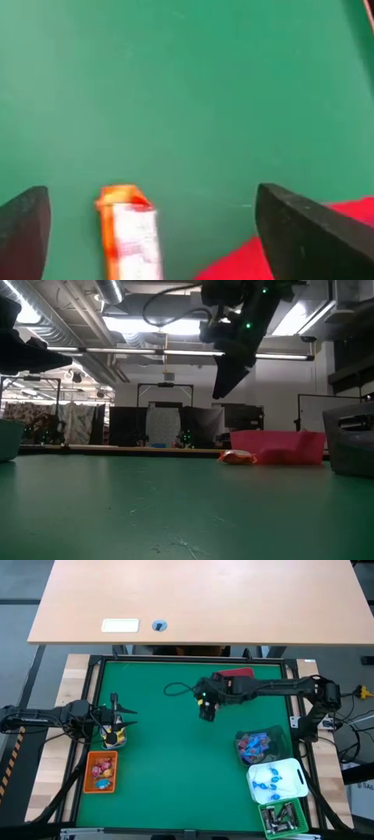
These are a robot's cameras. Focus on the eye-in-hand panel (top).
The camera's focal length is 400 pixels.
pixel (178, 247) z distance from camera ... 0.24 m
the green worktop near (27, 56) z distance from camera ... 0.22 m
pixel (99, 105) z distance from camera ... 0.23 m
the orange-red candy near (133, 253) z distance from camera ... 0.21 m
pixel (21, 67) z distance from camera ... 0.22 m
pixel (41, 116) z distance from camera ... 0.22 m
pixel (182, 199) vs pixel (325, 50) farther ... pixel (325, 50)
